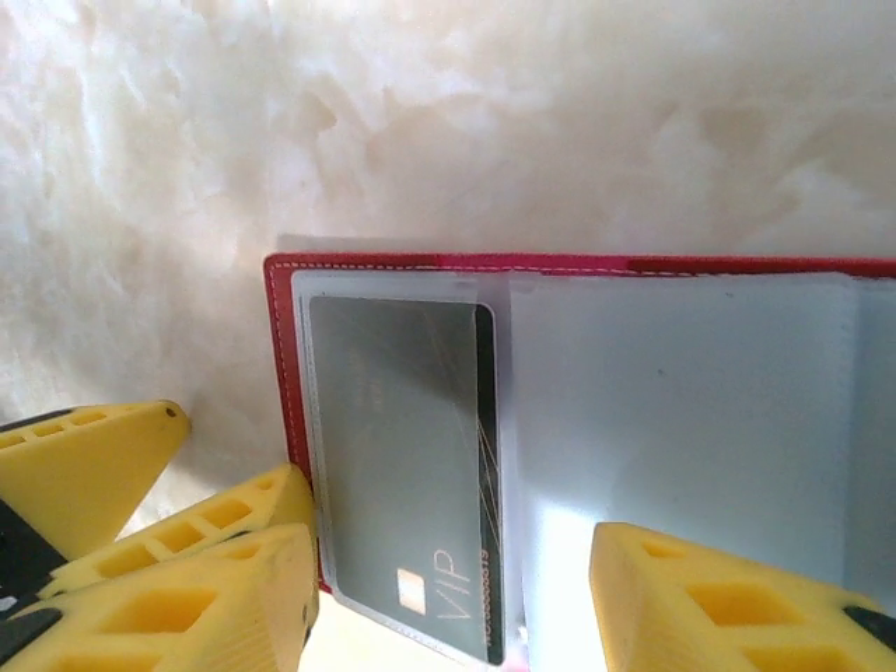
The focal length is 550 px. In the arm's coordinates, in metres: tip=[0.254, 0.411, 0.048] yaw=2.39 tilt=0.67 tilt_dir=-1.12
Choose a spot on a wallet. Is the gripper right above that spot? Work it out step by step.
Wallet: at (486, 406)
Going straight down, the gripper lands at: (538, 480)
Error right in the image ≈ -0.012 m
Error up in the image ≈ 0.015 m
Image right, in the arm's axes = (cos(yaw), sin(yaw)) = (cos(2.39), sin(2.39)) = (-0.731, 0.683)
Image up, in the arm's axes = (-sin(yaw), cos(yaw)) = (-0.683, -0.731)
Move = error right × image right + error up × image up = -0.012 × (-0.731, 0.683) + 0.015 × (-0.683, -0.731) = (-0.001, -0.019) m
Goal = tip + move = (0.254, 0.411) + (-0.001, -0.019) = (0.253, 0.392) m
Distance to move = √((-0.001)² + (-0.019)²) = 0.019 m
Lined up (within 0.02 m)? 0.019 < 0.02, so yes
